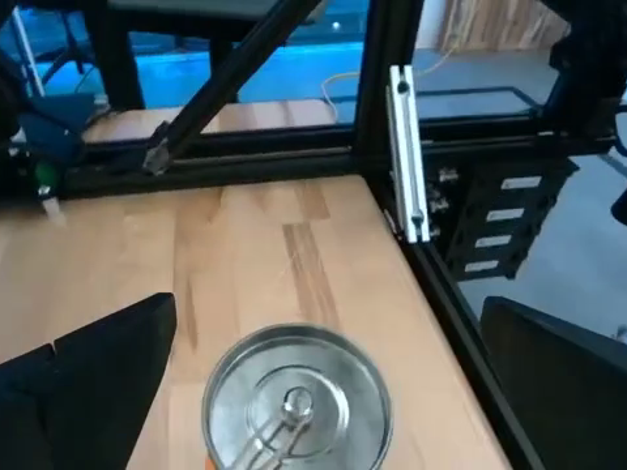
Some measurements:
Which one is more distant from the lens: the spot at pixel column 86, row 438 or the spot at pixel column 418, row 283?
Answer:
spot at pixel column 418, row 283
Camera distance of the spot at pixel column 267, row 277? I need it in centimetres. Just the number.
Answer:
33.4
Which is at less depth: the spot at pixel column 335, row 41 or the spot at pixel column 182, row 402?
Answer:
spot at pixel column 182, row 402
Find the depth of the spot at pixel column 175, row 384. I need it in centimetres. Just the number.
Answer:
26.2
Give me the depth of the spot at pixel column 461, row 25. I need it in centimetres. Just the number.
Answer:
308.7
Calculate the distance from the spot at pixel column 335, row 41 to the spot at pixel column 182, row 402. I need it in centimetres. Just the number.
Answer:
320.8
